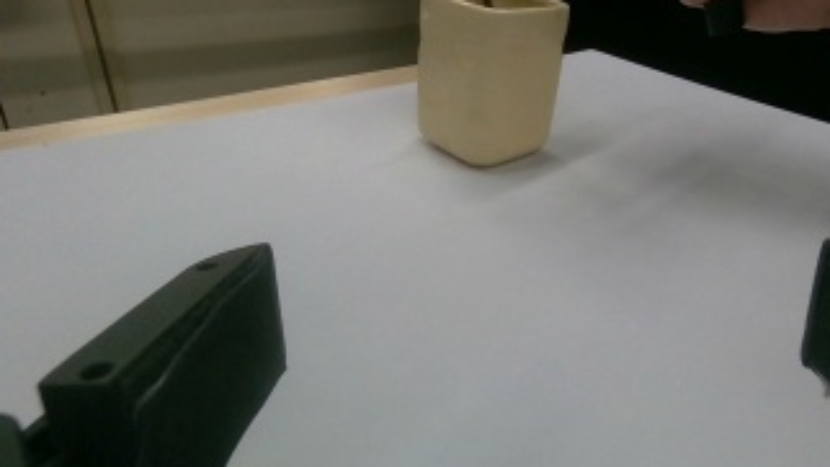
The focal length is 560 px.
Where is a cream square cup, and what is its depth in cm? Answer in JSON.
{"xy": [488, 47], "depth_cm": 35.1}
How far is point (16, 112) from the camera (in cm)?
119.3
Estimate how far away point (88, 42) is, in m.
1.239
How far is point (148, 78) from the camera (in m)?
1.363
